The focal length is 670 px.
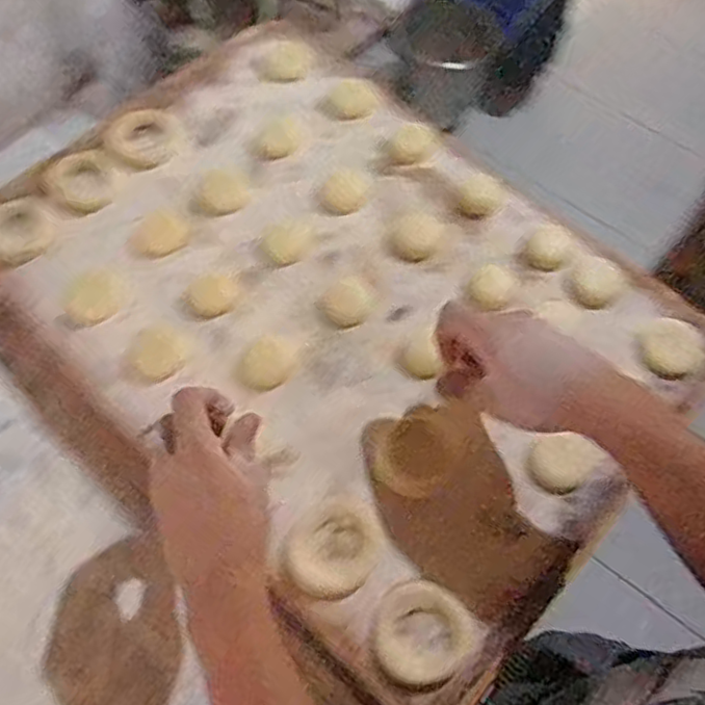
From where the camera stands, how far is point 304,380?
0.564 m

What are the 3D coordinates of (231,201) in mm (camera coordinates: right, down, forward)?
(-112, -141, 624)

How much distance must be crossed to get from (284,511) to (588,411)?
230mm

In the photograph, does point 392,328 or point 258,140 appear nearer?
point 392,328

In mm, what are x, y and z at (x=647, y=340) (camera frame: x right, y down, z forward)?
(254, -10, 580)

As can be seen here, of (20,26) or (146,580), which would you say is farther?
(20,26)

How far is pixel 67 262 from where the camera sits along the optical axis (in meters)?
0.587

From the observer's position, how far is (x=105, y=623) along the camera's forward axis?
0.513 metres

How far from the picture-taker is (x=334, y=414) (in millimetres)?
551

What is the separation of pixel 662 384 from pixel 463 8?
171.6 cm

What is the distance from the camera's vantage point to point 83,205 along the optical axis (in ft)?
2.011

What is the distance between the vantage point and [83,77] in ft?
6.052

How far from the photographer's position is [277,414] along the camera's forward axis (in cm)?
54.6

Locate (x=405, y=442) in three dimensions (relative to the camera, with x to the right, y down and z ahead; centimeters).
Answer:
(4.1, 7.1, 53.2)

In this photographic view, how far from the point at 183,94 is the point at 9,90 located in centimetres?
141.9

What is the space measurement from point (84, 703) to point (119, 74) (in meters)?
1.744

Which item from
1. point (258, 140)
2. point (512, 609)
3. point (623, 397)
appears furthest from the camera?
point (258, 140)

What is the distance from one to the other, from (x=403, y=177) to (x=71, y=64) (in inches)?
60.84

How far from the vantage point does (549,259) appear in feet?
1.994

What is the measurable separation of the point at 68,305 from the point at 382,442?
11.42 inches

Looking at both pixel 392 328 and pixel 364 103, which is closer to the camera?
pixel 392 328

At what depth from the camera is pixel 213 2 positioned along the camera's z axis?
1.604 metres

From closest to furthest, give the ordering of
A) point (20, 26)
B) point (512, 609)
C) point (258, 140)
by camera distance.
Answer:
point (512, 609), point (258, 140), point (20, 26)
